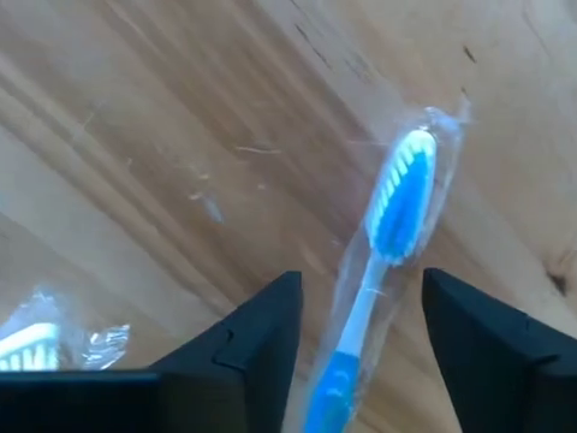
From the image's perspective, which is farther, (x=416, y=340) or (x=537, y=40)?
(x=416, y=340)

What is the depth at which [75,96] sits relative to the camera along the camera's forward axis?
2.94 inches

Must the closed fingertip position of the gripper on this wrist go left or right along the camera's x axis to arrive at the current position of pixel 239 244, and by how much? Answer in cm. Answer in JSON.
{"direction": "left", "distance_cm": 3.3}

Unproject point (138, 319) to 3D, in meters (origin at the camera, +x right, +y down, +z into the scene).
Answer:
(-0.032, 0.023, 0.089)

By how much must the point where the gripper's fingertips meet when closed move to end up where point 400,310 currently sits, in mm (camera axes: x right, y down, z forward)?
(6, 6, -11)

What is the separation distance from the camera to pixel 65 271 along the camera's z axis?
0.084 meters

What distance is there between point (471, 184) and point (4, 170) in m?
0.095

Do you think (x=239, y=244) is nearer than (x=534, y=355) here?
No

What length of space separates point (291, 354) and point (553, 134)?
80 millimetres

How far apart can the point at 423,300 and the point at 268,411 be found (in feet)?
0.160

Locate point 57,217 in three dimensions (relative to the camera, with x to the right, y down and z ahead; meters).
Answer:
(-0.045, 0.000, 0.081)

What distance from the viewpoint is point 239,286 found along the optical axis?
9.0 cm

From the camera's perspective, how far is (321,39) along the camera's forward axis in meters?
0.075

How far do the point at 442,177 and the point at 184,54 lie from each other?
2.37 inches

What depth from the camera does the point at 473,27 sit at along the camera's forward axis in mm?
76

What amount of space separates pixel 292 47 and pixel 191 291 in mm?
55

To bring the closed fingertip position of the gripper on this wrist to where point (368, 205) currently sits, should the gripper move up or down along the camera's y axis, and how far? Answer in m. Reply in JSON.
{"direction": "up", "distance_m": 0.021}

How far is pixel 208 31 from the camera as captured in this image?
7.3cm

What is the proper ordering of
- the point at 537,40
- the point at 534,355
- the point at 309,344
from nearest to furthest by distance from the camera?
the point at 534,355 < the point at 537,40 < the point at 309,344

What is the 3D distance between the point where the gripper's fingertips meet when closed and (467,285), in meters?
0.028

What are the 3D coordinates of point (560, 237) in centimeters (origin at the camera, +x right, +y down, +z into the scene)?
(6.9, 0.5, 9.2)

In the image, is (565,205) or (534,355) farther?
(565,205)

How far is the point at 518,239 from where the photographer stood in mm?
91

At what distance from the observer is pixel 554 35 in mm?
77

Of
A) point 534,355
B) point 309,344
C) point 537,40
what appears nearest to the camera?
point 534,355

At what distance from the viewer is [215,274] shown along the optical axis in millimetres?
88
